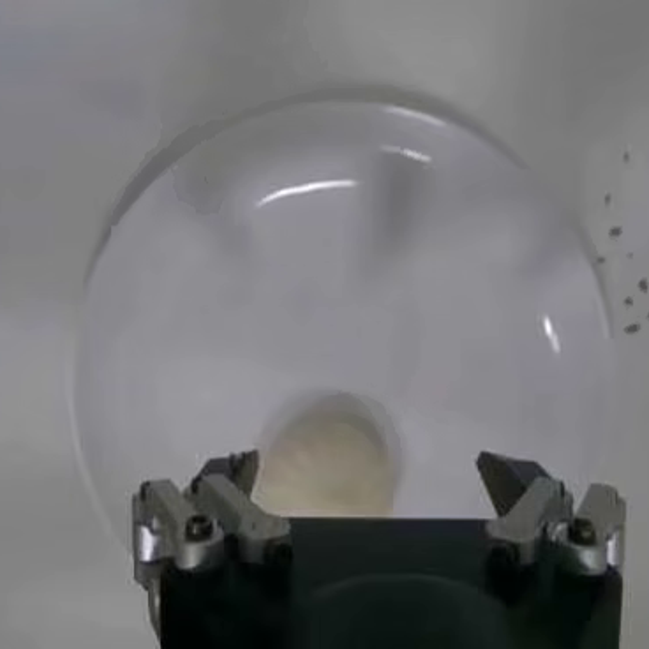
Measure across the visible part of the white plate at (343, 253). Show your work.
Real span ≈ 30.6 cm
Opposite edges: (84, 321), (600, 301)
Span in pixels = sqrt((600 - 84)^2 + (321 - 301)^2) = 516 px
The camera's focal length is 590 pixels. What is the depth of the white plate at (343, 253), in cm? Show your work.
Depth = focal length * real span / span in pixels = 590 * 30.6 / 516 = 35.0 cm
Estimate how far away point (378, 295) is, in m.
0.358
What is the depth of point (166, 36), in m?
0.344
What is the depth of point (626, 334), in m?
0.386
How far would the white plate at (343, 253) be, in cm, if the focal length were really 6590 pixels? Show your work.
Depth = focal length * real span / span in pixels = 6590 * 30.6 / 516 = 390.8 cm
